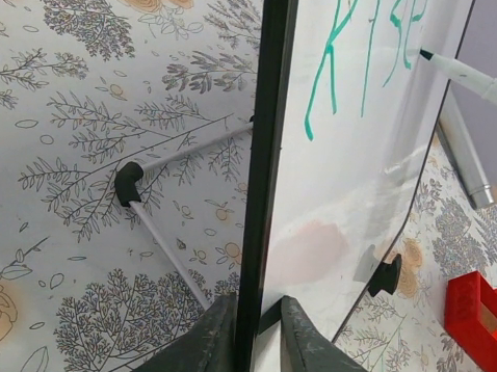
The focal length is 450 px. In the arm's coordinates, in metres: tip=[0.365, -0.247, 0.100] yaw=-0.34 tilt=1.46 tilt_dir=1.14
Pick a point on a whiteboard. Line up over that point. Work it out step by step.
Whiteboard: pixel (365, 95)
Spot straight below the gripper: (255, 307)
Offset right in the image: about 0.003 m
Offset up in the image: about 0.060 m
Image right, in the arm's axes = (cos(yaw), sin(yaw)) = (cos(-0.34), sin(-0.34)) = (0.943, -0.333)
Image up, in the arm's axes = (-sin(yaw), cos(yaw)) = (0.333, 0.943)
Move = offset right * image right + offset up * image up = 0.003 * (0.943, -0.333) + 0.060 * (0.333, 0.943) = (0.023, 0.056) m
Goal = tip + move = (0.365, -0.247) + (0.023, 0.056) = (0.388, -0.191) m
Distance to move = sqrt(0.023^2 + 0.056^2) = 0.061 m
Lined up already (within 0.02 m)? 0.061 >= 0.02, so no
